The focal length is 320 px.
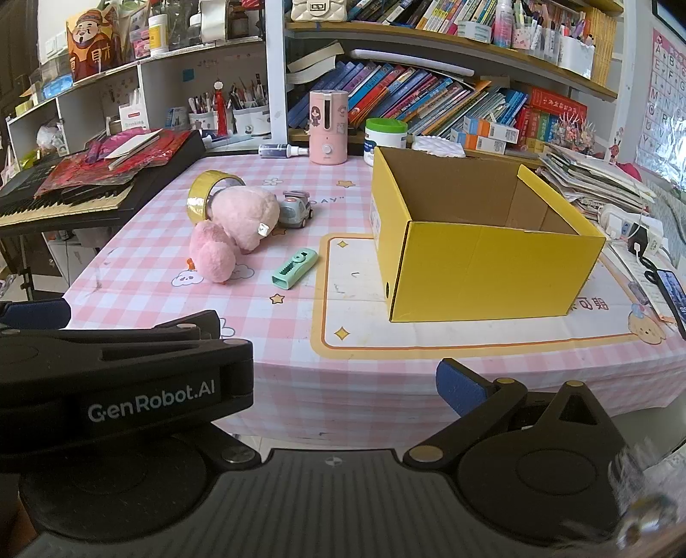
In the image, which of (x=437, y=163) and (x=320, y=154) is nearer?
(x=437, y=163)

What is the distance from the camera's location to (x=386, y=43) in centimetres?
65.6

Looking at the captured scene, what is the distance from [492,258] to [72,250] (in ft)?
4.98

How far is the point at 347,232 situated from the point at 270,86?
1.518ft

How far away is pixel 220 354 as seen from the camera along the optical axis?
79 mm

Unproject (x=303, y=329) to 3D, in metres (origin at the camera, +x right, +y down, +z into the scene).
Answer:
(-0.028, 0.046, 0.327)

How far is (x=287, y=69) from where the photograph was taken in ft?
2.19

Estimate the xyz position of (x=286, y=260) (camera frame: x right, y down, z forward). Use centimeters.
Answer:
(-5.7, -3.2, 41.6)

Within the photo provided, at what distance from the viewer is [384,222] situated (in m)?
0.37

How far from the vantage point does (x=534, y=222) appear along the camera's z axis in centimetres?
40.0

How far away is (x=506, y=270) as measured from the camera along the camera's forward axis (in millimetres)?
285

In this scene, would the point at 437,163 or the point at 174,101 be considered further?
the point at 174,101

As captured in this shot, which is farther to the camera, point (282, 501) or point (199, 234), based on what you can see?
point (199, 234)

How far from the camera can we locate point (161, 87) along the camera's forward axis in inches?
30.35

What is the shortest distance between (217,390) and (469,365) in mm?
275

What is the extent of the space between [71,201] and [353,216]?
2.142 feet

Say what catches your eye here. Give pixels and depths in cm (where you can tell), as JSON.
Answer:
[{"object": "small grey toy car", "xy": [296, 210], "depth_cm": 45.5}, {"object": "pink plush toy", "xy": [240, 227], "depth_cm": 39.5}, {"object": "phone", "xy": [673, 292]}, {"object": "yellow tape roll", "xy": [203, 195], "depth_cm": 40.3}, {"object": "mint-green correction tape", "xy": [295, 268], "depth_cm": 37.8}]

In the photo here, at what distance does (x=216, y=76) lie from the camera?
873 millimetres
